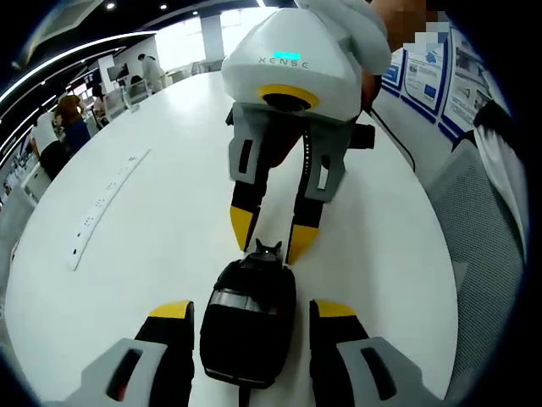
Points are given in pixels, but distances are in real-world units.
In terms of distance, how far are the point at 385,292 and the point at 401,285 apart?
0.03 meters

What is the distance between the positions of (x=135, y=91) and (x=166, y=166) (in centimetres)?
390.6

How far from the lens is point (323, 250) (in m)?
0.18

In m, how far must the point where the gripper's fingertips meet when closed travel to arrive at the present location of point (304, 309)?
0.05

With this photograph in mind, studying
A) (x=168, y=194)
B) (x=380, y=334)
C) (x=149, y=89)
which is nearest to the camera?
(x=380, y=334)

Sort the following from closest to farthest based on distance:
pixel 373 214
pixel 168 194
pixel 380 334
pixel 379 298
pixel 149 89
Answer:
pixel 380 334 → pixel 379 298 → pixel 373 214 → pixel 168 194 → pixel 149 89

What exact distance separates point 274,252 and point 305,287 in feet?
0.15

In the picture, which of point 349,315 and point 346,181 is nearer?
point 349,315

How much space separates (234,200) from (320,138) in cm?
8.8

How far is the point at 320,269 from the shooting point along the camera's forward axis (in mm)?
167

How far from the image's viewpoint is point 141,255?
17.9cm

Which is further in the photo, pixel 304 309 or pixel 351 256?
pixel 351 256

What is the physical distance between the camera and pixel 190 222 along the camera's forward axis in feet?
0.68

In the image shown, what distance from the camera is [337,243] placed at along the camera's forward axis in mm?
183

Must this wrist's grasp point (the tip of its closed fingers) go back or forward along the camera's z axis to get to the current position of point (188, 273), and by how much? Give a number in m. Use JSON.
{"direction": "forward", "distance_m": 0.052}

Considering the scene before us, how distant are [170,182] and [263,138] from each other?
18.9 cm

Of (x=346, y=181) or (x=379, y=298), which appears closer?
(x=379, y=298)

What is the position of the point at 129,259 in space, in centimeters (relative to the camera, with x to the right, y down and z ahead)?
(-16.2, 5.5, 17.5)

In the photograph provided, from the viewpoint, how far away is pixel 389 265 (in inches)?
6.34

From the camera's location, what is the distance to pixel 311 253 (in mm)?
178

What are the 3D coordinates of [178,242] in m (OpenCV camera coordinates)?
(-0.094, 0.032, 0.190)

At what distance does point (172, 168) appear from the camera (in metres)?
0.28

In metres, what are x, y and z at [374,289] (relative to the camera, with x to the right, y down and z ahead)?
(0.119, 0.077, 0.147)

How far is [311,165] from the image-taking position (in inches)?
5.03

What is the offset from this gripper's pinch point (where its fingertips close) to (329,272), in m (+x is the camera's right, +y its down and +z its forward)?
(0.065, -0.001, 0.048)

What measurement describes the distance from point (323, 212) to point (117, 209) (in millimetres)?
312

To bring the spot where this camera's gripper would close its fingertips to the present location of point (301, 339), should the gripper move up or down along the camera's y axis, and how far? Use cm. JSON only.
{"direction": "down", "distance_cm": 5.0}
